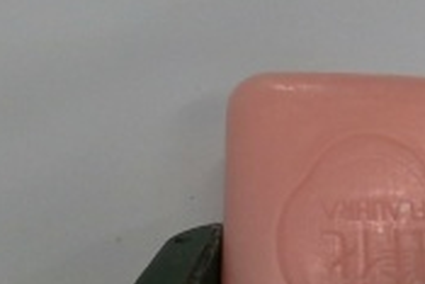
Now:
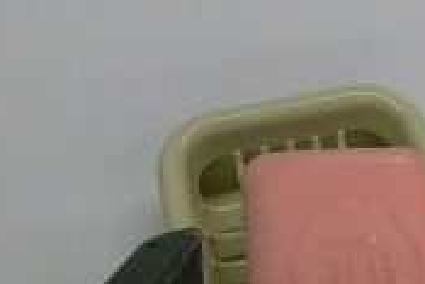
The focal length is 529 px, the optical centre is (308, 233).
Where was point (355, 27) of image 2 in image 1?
out of view
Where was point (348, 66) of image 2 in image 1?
out of view
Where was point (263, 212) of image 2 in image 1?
moved
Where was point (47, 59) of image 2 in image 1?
out of view
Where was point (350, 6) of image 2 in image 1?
out of view
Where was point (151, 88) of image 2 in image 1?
out of view
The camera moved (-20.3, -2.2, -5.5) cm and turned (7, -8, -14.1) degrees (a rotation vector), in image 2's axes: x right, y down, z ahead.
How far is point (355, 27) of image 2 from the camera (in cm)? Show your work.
In image 1: out of view, so can't triangulate
Depth by eye ~ 22.5 cm
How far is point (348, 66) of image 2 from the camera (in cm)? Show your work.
In image 1: out of view, so can't triangulate
Depth by eye ~ 21.6 cm
